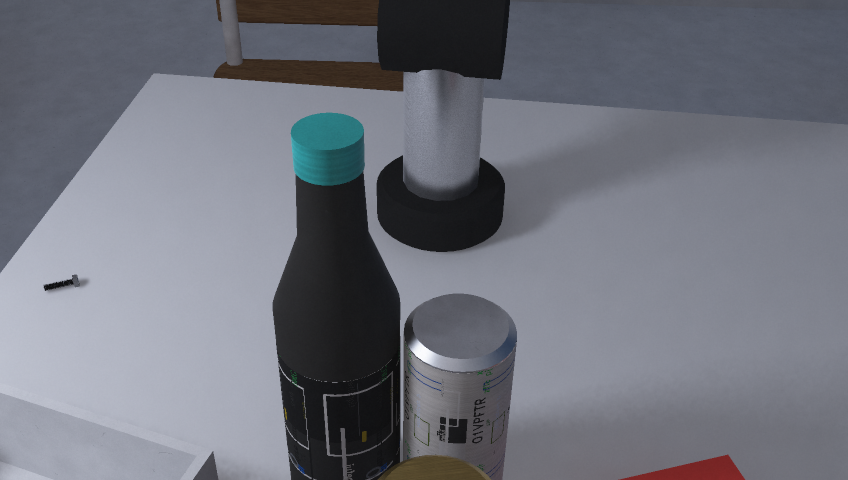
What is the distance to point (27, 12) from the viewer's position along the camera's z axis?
2.908 meters

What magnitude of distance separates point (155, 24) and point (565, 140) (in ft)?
7.562

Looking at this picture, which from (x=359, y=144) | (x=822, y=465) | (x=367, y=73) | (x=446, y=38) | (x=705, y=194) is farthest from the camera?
(x=367, y=73)

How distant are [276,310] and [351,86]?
1.200 m

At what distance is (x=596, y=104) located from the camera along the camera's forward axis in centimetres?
249.9

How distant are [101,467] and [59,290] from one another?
0.202m

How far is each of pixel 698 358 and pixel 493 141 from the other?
0.966ft

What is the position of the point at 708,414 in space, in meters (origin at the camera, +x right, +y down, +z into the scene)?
(0.175, 0.107, 0.574)

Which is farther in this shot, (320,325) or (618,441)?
(618,441)

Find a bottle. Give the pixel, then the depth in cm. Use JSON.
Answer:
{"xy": [336, 316], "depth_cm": 41.2}

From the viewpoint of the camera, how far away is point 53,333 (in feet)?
2.041

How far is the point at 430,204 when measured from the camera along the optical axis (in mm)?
687

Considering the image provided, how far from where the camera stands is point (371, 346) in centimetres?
42.5

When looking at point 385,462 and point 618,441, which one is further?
point 618,441

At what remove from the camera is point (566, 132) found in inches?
33.10

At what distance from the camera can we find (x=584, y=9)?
2994 mm

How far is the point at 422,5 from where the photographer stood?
60.0 cm

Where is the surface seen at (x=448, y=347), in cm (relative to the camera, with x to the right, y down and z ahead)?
(1.1, 4.9, 42.3)
